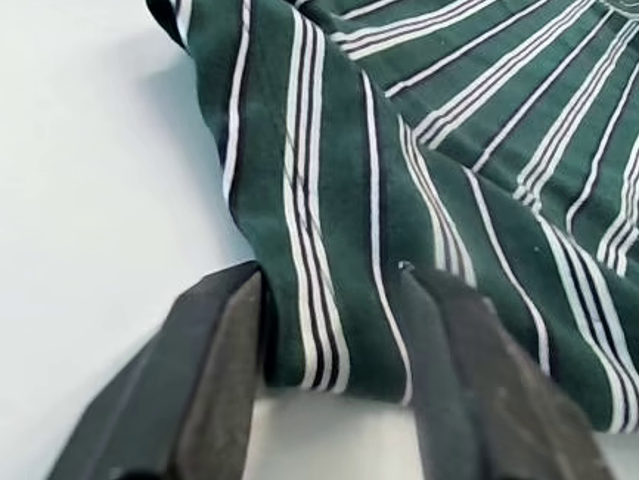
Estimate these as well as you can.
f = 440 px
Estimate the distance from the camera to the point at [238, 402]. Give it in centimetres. Approximately 7.5 centimetres
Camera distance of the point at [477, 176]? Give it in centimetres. Approximately 15.1 centimetres
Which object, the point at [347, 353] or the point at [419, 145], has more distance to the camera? The point at [419, 145]
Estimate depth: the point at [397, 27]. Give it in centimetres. Approximately 19.2 centimetres
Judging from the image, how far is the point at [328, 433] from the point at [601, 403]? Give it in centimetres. Approximately 7.6 centimetres
